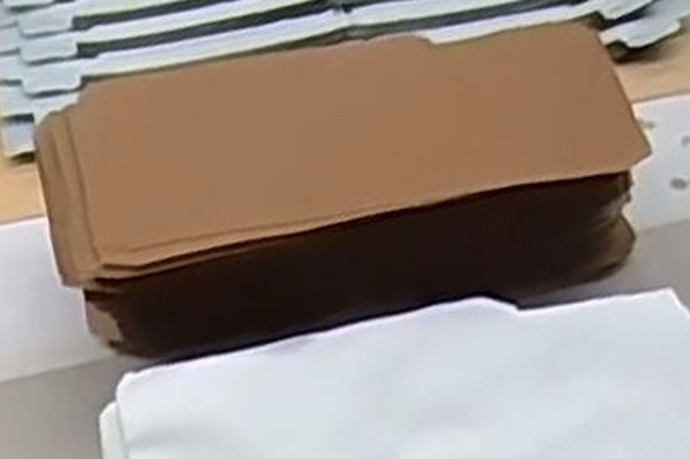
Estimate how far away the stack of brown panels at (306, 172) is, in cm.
51.6
